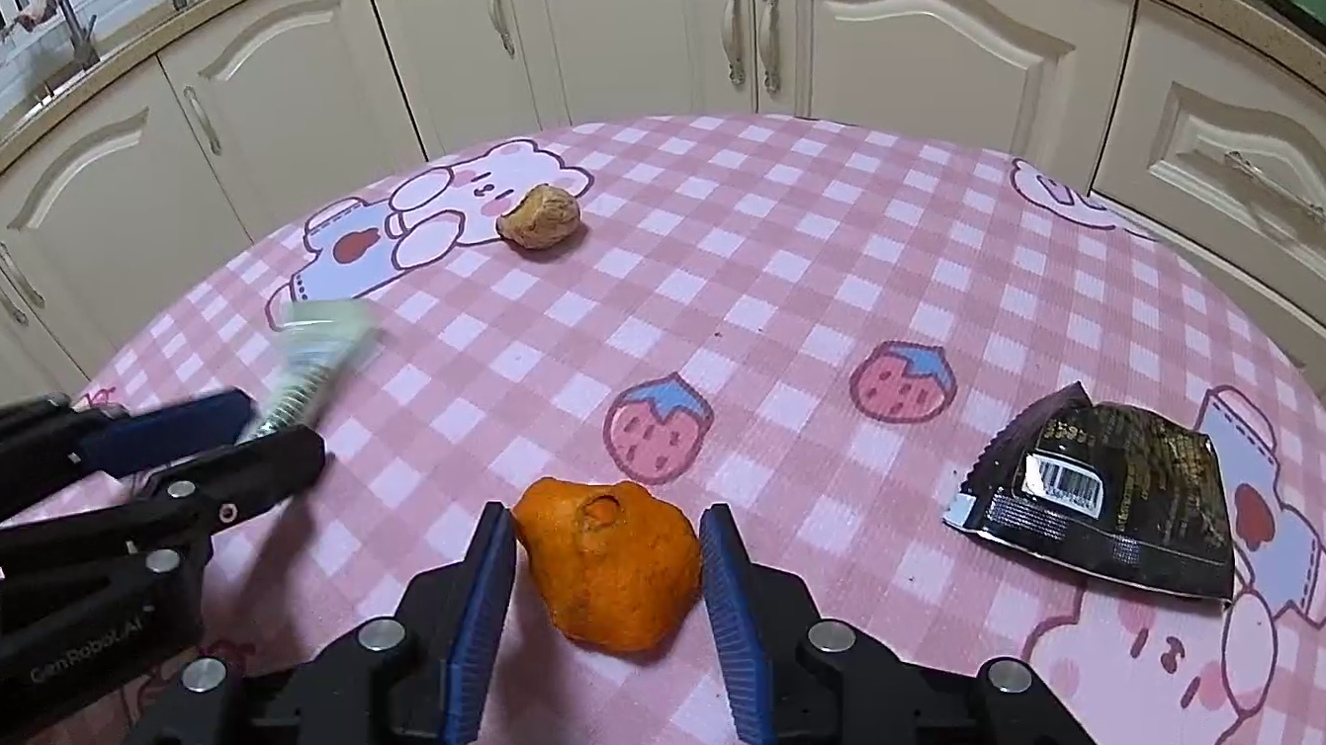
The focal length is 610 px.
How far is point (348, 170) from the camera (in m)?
1.130
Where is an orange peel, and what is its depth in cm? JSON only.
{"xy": [608, 573], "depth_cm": 11.0}
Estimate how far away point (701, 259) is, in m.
0.190
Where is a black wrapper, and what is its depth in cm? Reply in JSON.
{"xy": [1106, 504], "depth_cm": 9.9}
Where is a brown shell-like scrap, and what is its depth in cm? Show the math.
Location: (539, 213)
Endpoints: (513, 246), (572, 195)
Span in pixels = √((572 − 513)² + (246 − 195)²) = 78 px
Actual span ≈ 2.6 cm
Distance from the camera = focal length × actual span / span in pixels = 610 × 2.6 / 78 = 20.3 cm
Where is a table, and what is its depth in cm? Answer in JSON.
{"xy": [802, 237], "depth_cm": 19.0}
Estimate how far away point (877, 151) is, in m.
0.219
